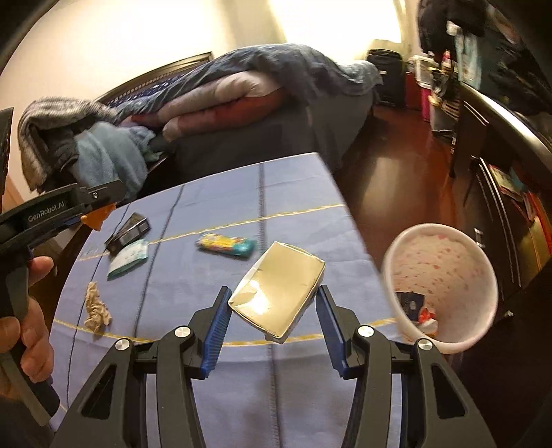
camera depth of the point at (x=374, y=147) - 1.318 metres.
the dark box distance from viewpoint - 0.293 metres.
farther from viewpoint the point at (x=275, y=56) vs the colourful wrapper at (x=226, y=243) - The point at (x=275, y=56).
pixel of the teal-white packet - (x=129, y=258)
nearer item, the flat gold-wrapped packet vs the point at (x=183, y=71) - The flat gold-wrapped packet.
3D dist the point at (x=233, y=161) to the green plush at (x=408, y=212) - Not in this picture.
